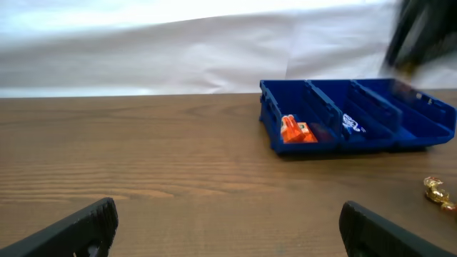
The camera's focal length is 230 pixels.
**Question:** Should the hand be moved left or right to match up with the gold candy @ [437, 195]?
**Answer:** Right.

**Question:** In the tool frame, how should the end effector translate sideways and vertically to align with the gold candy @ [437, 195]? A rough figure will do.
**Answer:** 28 cm right / 14 cm down.

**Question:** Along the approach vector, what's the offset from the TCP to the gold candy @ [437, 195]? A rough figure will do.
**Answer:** 18 cm.

